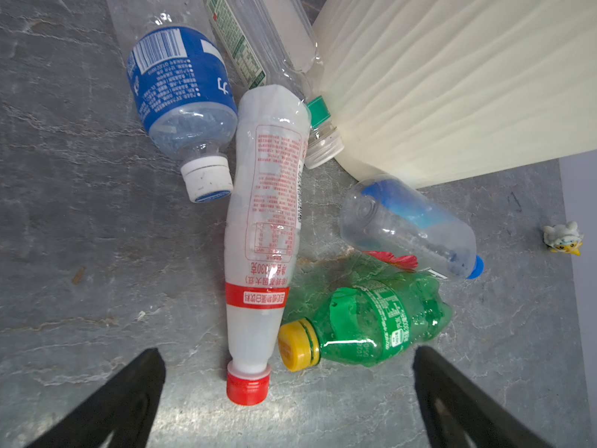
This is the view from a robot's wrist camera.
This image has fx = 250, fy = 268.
If the hand sits mid-frame, which side of it, left or right, has more room to spare because of the blue-labelled bottle at <177, 77>?
Answer:
Right
Turning the picture a quarter turn counterclockwise, is the blue-labelled bottle at <177, 77> then below or above the white red-capped bottle at <274, 117>?
Answer:
Below
